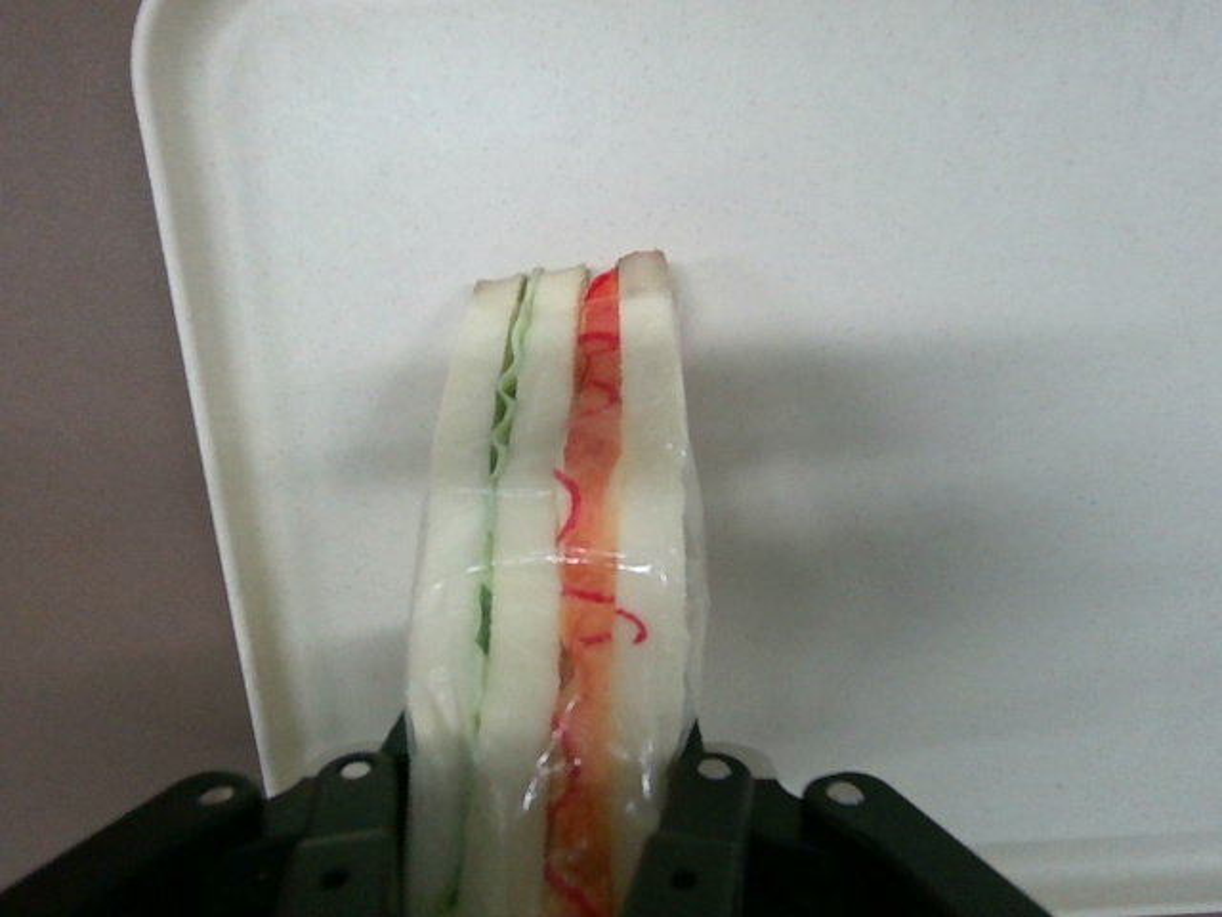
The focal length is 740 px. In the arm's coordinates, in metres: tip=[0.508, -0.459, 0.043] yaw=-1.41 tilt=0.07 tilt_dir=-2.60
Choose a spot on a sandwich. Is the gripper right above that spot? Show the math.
Sandwich: pixel (556, 614)
Going straight down, the gripper lands at: (567, 623)
Error right in the image ~ 0.001 m
Error up in the image ~ 0.040 m
Image right, in the arm's axes = (cos(yaw), sin(yaw)) = (cos(-1.41), sin(-1.41)) = (0.160, -0.987)
Image up, in the arm's axes = (-sin(yaw), cos(yaw)) = (0.987, 0.160)
Move = error right * image right + error up * image up = 0.001 * (0.160, -0.987) + 0.040 * (0.987, 0.160) = (0.040, 0.005) m
New position = tip + move = (0.508, -0.459) + (0.040, 0.005) = (0.548, -0.454) m
Length of the move = sqrt(0.040**2 + 0.005**2) = 0.040 m
Lined up (within 0.02 m)? 0.040 >= 0.02, so no
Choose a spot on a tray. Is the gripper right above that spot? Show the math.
Tray: pixel (917, 285)
Going straight down, the gripper lands at: (567, 623)
Error right in the image ~ 0.089 m
Error up in the image ~ 0.090 m
Image right, in the arm's axes = (cos(yaw), sin(yaw)) = (cos(-1.41), sin(-1.41)) = (0.160, -0.987)
Image up, in the arm's axes = (-sin(yaw), cos(yaw)) = (0.987, 0.160)
Move = error right * image right + error up * image up = 0.089 * (0.160, -0.987) + 0.090 * (0.987, 0.160) = (0.103, -0.073) m
New position = tip + move = (0.508, -0.459) + (0.103, -0.073) = (0.611, -0.532) m
Length of the move = sqrt(0.103**2 + (-0.073)**2) = 0.126 m
Lined up (within 0.02 m)? 0.126 >= 0.02, so no
